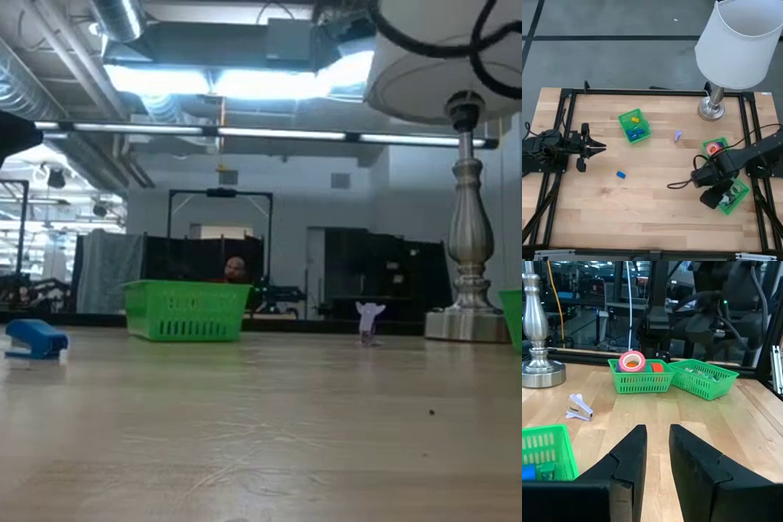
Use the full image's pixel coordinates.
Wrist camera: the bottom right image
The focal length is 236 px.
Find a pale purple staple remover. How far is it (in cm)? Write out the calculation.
Pixel: (578, 408)
Opposite edges: (578, 418), (582, 395)
Apparent size = √((582 − 578)² + (418 − 395)²) = 23 px
Real size ≈ 4.7 cm
Depth = focal length × real size / apparent size = 236 × 4.7 / 23 = 48.2 cm
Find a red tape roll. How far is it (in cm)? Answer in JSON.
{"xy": [632, 362], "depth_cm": 57.1}
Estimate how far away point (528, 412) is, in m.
0.47
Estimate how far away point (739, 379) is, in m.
0.76
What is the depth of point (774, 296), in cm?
67.8
